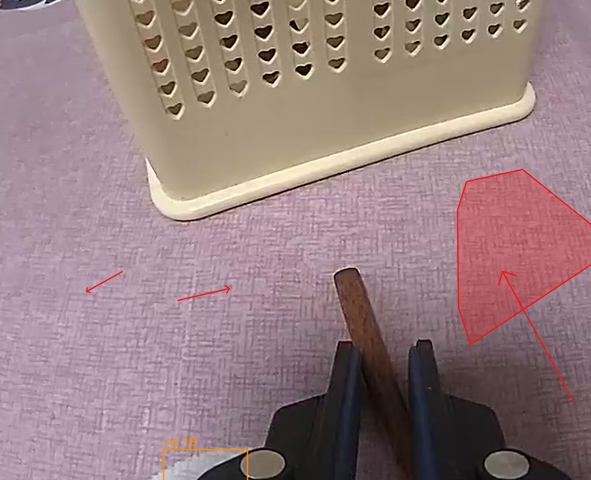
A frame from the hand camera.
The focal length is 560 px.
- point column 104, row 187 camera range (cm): 18
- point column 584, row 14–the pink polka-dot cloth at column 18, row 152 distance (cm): 25
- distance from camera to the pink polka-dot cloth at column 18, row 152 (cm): 20
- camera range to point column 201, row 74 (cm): 14
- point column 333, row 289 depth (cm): 15
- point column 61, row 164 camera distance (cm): 20
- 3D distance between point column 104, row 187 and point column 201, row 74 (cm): 7
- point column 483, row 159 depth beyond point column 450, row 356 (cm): 4
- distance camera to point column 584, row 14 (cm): 22
